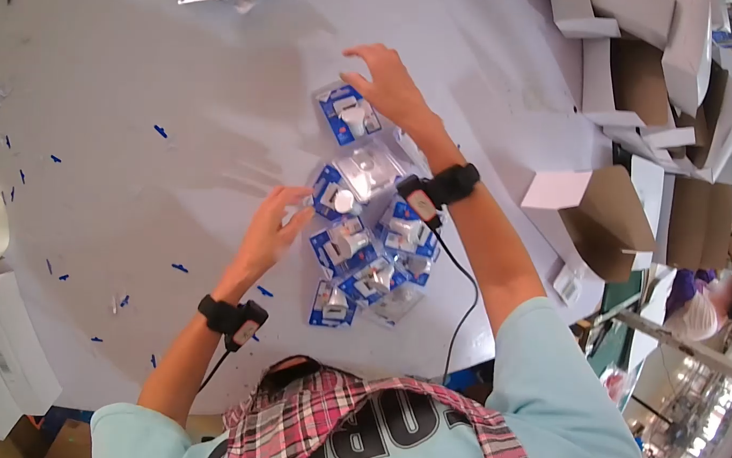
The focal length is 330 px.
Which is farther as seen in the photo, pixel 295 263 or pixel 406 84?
pixel 295 263

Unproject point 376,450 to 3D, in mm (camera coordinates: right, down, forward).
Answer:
(11, 175, 219)

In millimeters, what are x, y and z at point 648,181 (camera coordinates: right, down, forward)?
(785, -122, 656)

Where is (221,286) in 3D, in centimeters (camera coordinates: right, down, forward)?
(-16.7, 6.8, 35.5)

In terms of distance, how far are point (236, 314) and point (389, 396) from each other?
0.676 feet

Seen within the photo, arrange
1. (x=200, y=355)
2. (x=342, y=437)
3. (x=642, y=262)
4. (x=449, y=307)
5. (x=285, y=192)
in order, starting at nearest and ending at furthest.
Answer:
(x=342, y=437) < (x=200, y=355) < (x=285, y=192) < (x=449, y=307) < (x=642, y=262)

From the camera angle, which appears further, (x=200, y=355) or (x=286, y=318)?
(x=286, y=318)

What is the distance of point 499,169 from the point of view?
590 mm

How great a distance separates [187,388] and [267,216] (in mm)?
231

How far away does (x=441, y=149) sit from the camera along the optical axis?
357mm

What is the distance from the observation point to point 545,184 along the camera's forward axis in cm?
62.9

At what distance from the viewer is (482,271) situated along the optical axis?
0.361 metres

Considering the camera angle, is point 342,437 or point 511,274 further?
point 511,274

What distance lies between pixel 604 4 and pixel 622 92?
19.5 centimetres

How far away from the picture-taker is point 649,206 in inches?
26.56

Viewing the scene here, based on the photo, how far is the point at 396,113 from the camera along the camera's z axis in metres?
0.357

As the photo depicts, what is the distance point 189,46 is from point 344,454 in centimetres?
56.9

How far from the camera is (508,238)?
0.345 m

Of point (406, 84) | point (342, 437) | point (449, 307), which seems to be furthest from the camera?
point (449, 307)

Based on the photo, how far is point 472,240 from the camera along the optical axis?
0.365 metres

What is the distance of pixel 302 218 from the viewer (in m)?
0.422

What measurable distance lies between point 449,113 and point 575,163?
35.8 centimetres

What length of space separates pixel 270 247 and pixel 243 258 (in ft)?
0.115
